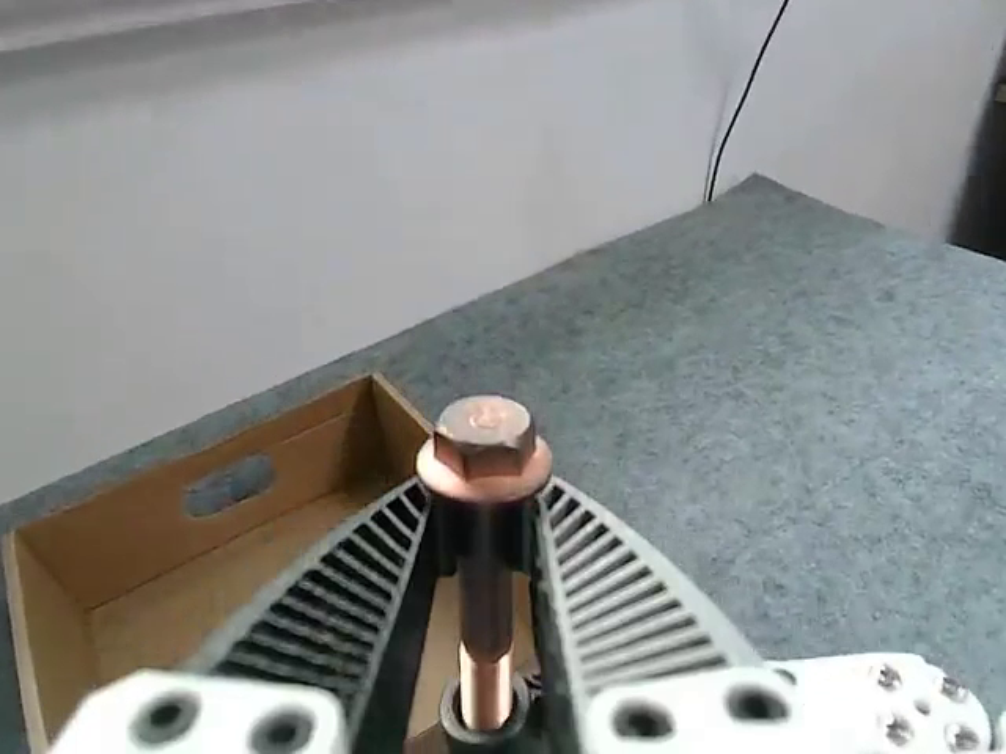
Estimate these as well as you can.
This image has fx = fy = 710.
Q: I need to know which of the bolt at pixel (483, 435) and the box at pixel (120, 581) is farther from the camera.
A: The box
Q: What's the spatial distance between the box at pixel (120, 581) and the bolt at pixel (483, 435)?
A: 32.9 centimetres
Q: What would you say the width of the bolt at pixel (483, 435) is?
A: 1.7 centimetres
